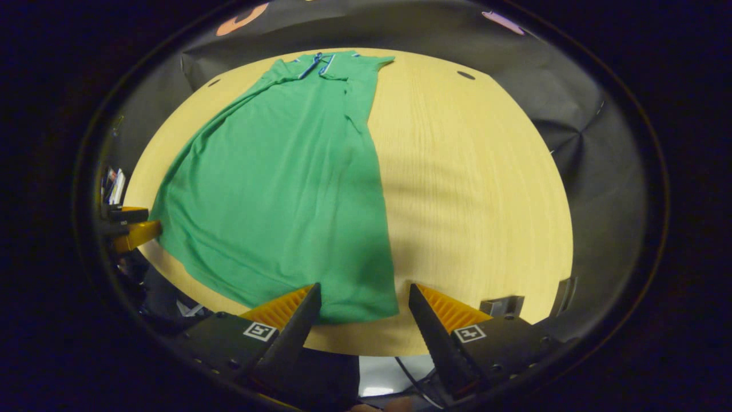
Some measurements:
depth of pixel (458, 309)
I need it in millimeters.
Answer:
96 mm
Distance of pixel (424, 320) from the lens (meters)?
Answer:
0.10 m
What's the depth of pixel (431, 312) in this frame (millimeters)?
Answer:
98 mm
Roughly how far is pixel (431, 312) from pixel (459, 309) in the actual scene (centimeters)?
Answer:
2 cm
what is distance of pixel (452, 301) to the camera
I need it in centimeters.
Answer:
11 cm
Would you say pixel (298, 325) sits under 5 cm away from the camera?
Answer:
no
